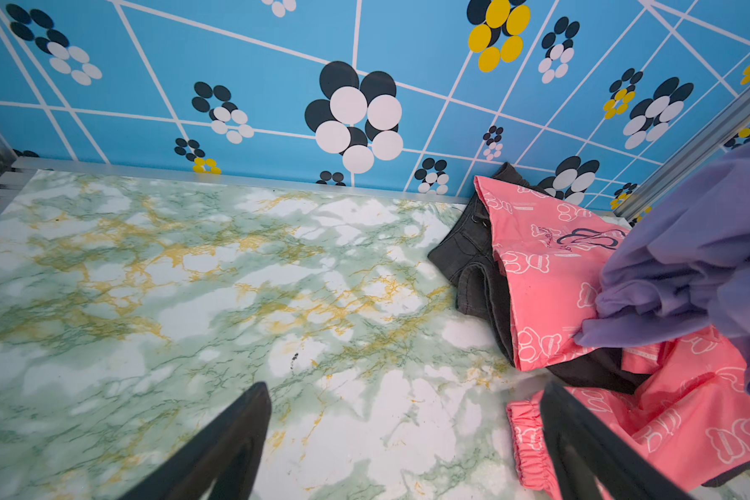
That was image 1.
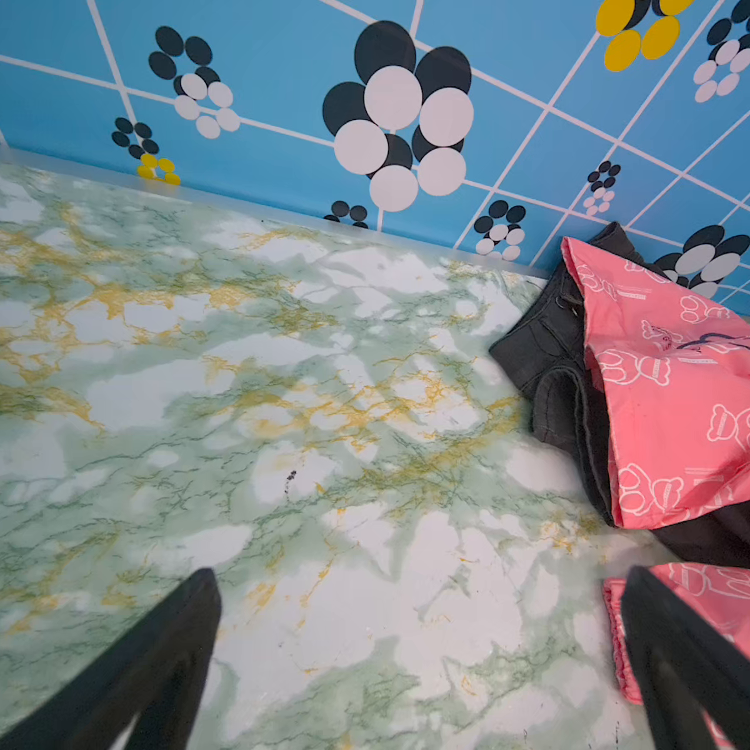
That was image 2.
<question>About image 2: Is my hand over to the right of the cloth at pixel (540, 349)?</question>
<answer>no</answer>
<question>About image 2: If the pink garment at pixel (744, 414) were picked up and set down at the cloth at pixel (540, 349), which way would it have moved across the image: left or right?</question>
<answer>left</answer>
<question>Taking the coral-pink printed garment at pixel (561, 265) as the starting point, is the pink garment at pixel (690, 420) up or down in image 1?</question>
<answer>down</answer>
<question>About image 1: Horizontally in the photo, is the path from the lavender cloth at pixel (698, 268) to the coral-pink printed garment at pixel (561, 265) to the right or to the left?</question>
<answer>left</answer>
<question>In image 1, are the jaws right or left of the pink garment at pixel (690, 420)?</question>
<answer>left</answer>
